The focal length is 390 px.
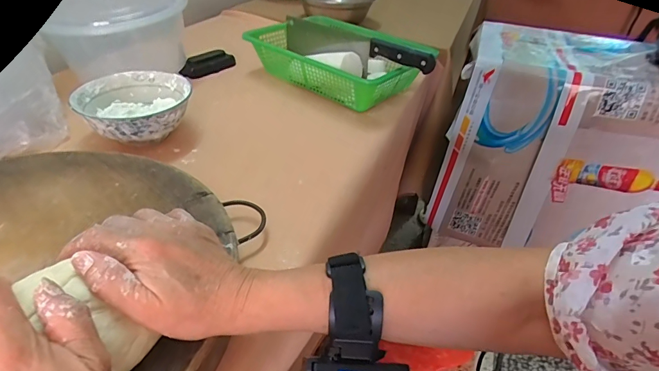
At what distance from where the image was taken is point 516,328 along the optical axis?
0.253 metres

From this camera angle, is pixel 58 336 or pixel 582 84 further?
pixel 582 84

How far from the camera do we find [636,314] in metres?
0.195

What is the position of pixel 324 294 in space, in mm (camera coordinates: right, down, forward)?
(-3, 74, 262)

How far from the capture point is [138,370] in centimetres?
25.5

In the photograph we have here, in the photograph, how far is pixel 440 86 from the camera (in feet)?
2.943

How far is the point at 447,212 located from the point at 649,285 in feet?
2.661

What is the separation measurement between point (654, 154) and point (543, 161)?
0.599 feet

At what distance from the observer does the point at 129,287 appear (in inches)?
9.17

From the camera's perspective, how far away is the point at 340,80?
0.625 metres

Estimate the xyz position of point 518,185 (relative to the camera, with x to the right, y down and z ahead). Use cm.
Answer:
(42.5, -0.1, 87.3)

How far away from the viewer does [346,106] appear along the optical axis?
67.5 centimetres

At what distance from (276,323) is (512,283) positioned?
15.6 centimetres

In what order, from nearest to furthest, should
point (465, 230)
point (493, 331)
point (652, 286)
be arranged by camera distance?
point (652, 286) → point (493, 331) → point (465, 230)

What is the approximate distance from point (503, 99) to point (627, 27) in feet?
6.119

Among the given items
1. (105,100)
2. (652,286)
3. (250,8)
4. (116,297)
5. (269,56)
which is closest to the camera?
(652,286)

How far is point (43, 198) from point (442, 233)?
2.859 ft

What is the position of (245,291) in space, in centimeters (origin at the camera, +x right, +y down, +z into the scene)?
(-5.6, 7.1, 26.2)

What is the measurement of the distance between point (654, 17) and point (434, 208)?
2106mm

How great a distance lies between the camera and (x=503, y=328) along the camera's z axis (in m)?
0.254

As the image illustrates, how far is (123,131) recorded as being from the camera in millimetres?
482

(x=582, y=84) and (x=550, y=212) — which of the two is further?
(x=550, y=212)

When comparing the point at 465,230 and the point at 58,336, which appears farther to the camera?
the point at 465,230
